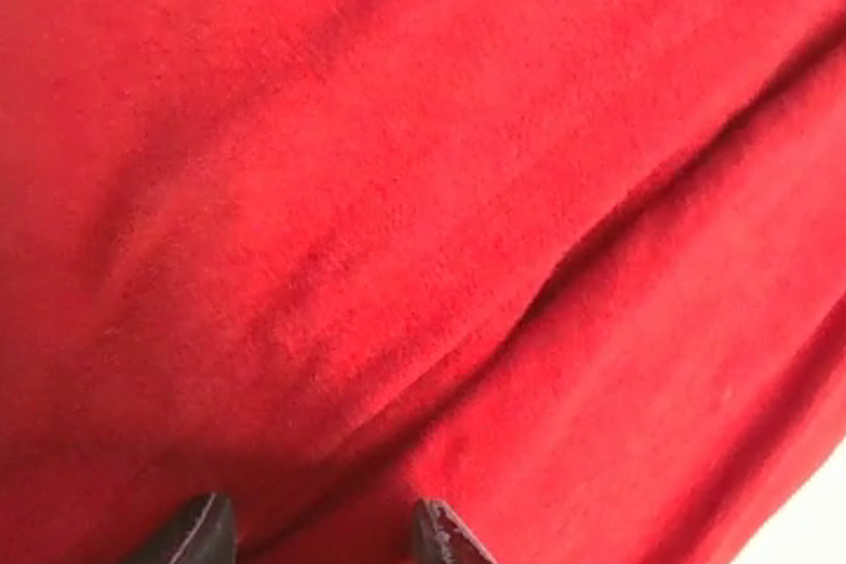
(1) Q: lateral offset of the red cloth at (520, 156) from the end effector's fingertips. I need it in inches.
Solution: right by 1.3
(2) What advance is still needed to bring the fingertips level with the red cloth, in inches? Digits only.
Solution: 1.8
